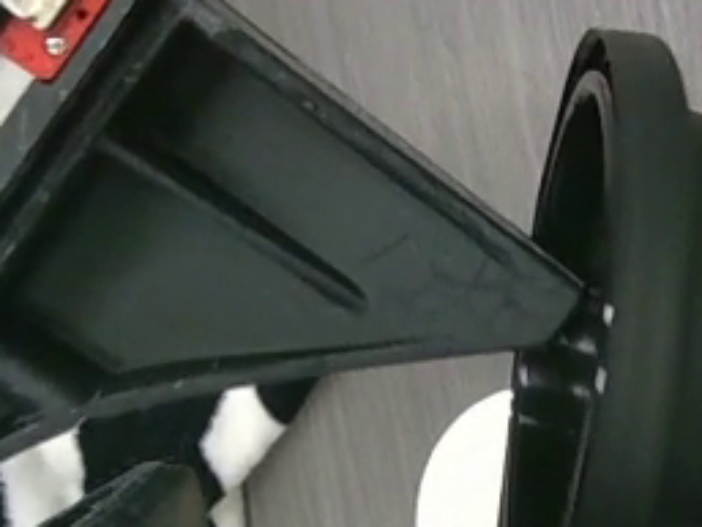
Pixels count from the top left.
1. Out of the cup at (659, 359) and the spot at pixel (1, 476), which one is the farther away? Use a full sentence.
Of the cup at (659, 359) and the spot at pixel (1, 476), the one farther from the camera is the spot at pixel (1, 476).
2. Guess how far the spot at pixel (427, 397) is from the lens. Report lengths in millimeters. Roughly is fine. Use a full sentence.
The picture puts the spot at pixel (427, 397) at a depth of 426 mm.
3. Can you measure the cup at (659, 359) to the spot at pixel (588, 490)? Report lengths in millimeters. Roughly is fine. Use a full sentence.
The real-world distance between the cup at (659, 359) and the spot at pixel (588, 490) is approximately 16 mm.
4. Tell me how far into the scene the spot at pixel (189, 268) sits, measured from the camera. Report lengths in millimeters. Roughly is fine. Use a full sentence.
As far as I can tell, the spot at pixel (189, 268) is 170 mm from the camera.
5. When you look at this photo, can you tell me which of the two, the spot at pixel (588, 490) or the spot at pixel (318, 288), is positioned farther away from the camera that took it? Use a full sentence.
In terms of distance to the camera, between the spot at pixel (588, 490) and the spot at pixel (318, 288) the larger belongs to the spot at pixel (318, 288).
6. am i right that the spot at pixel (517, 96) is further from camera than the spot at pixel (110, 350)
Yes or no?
Yes.
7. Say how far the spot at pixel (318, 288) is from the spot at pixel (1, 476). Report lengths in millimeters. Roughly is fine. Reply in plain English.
Straight-line distance, the spot at pixel (318, 288) to the spot at pixel (1, 476): 312 mm.
